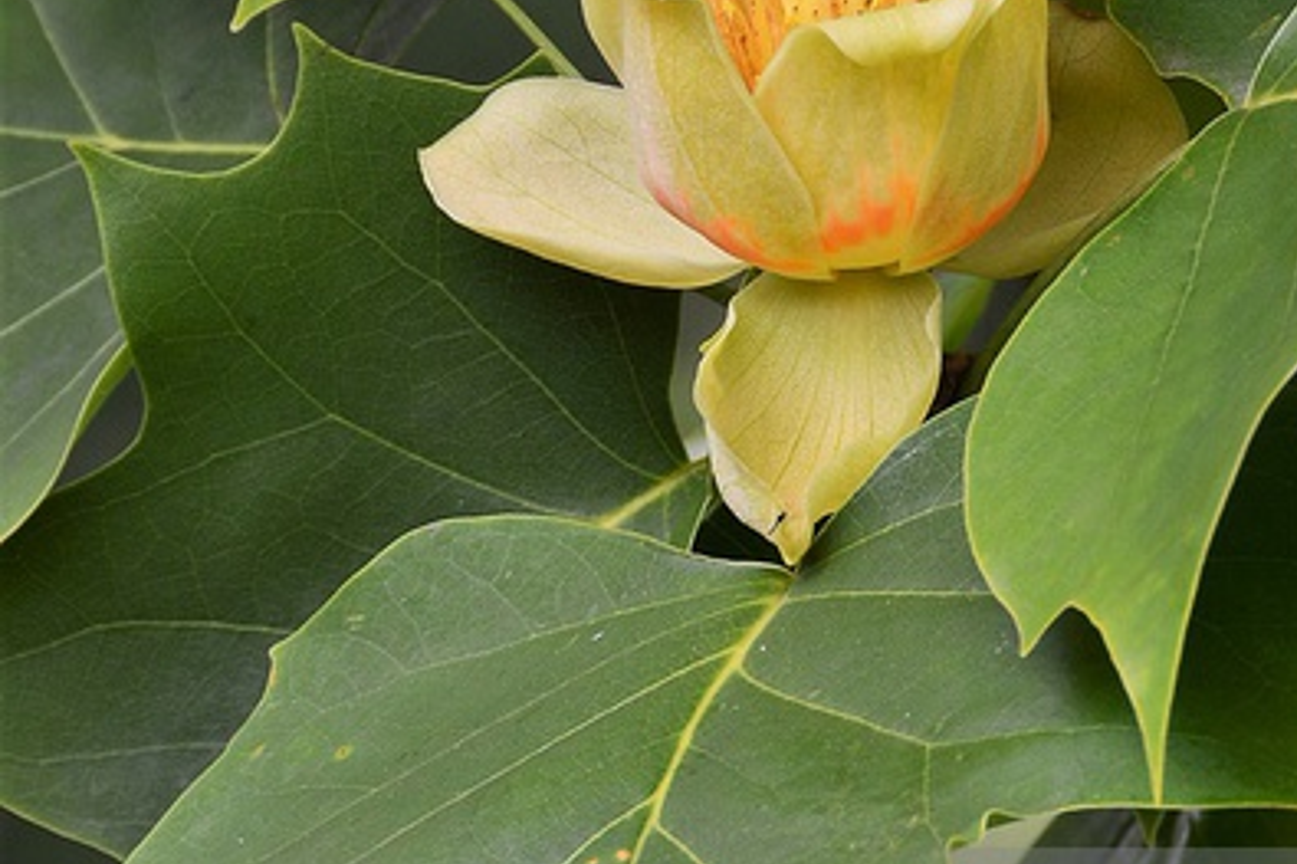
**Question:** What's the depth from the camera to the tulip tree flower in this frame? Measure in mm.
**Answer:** Somewhere near 321 mm.

